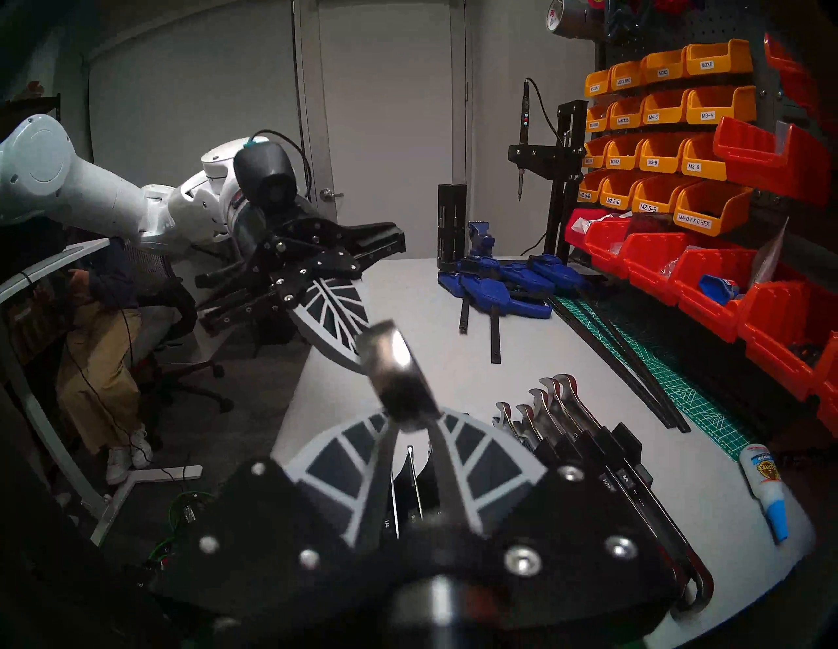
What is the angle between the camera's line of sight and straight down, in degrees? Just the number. 63
